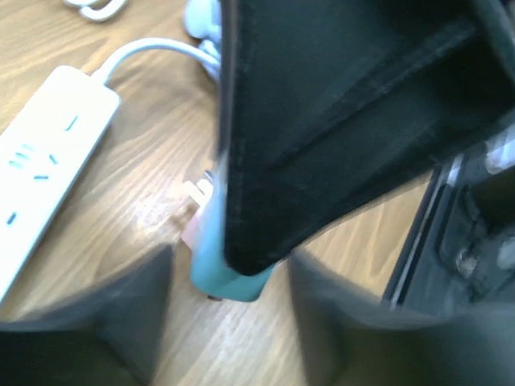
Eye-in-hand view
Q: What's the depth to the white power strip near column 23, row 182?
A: Approx. 188mm
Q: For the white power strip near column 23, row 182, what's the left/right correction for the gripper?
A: Left: 117mm
